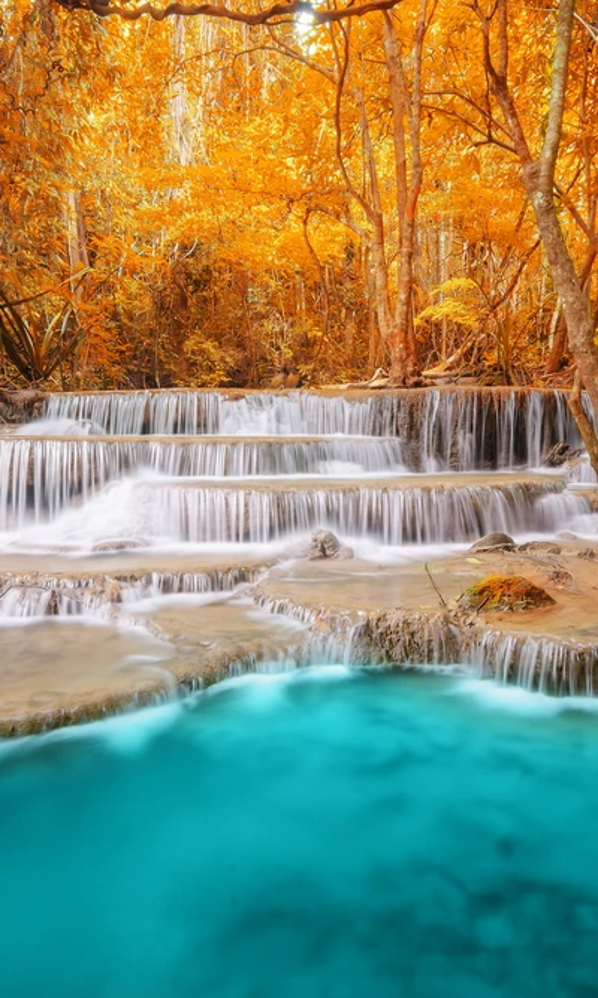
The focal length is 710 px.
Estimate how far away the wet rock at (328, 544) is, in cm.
626.2
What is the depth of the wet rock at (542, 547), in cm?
608.6
